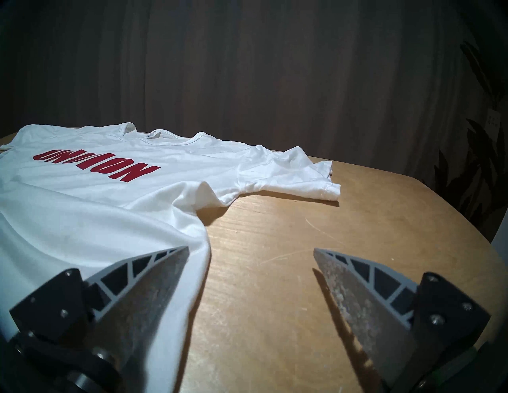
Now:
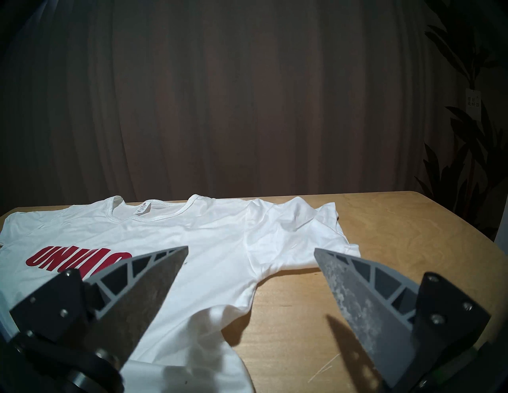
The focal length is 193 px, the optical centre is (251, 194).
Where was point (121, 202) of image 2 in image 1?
[133, 129]
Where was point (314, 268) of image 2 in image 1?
[295, 196]
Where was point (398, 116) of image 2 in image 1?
[419, 117]
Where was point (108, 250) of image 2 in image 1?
[112, 155]
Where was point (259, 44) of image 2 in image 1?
[297, 14]
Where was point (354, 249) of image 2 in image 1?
[335, 187]
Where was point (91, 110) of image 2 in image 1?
[119, 50]
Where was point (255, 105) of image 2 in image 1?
[280, 73]
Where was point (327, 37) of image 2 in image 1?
[364, 23]
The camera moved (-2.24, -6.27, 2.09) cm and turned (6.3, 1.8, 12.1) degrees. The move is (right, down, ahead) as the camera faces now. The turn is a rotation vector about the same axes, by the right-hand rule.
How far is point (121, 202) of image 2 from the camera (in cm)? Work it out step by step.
Same point in image 1: (133, 129)
Lens distortion: too large to triangulate
Depth ≈ 42.1 cm
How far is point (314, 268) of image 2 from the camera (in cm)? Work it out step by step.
Same point in image 1: (295, 196)
Lens distortion: small
Corrected for the turn = (295, 196) rotated by (-6.3, -1.8, -12.1) degrees = (291, 208)
Disparity in y = 208 - 268 = -60 px
Pixels from centre = 208 - 194 = 14 px
Depth = (focal length · move down - pixels from centre · move ahead) / disparity = (193 · (-6.27) - 14 · 2.09) / (-60) = (-1210.11 - 29.26) / (-60) = -1239.37 / (-60) = 20.7 cm
